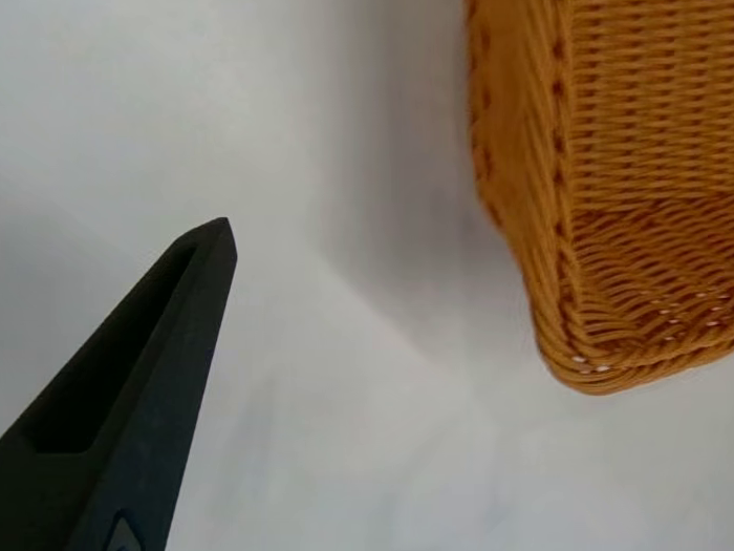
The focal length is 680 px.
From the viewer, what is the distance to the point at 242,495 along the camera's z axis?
0.274m

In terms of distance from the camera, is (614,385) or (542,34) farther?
(614,385)

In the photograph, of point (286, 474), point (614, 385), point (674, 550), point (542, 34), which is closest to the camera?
point (542, 34)

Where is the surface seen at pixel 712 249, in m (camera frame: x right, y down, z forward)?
(0.156, -0.012, 0.289)

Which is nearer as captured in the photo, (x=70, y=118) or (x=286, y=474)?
(x=70, y=118)

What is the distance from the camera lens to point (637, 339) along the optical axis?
0.231 m

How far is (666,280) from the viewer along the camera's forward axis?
0.266m

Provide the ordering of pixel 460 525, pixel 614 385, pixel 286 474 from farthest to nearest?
pixel 460 525 > pixel 286 474 > pixel 614 385

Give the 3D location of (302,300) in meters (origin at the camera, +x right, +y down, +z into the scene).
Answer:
(-0.024, 0.010, 0.267)

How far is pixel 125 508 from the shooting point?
0.080 meters

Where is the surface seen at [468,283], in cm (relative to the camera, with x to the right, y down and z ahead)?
(4.5, 0.4, 29.7)

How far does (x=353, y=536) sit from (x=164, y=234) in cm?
15.5

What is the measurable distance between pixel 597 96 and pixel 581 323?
13.0 cm

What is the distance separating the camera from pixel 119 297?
0.240 metres

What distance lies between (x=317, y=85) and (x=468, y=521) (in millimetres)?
214

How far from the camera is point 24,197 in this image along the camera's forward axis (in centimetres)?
22.3

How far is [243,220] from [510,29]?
0.114 m

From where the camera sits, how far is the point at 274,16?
0.788 ft

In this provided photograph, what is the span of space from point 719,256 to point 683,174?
5.7cm

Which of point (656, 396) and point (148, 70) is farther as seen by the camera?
point (656, 396)

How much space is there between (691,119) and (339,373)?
21.0 centimetres

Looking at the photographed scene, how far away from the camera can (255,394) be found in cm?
26.7

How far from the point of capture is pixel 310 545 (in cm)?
29.2
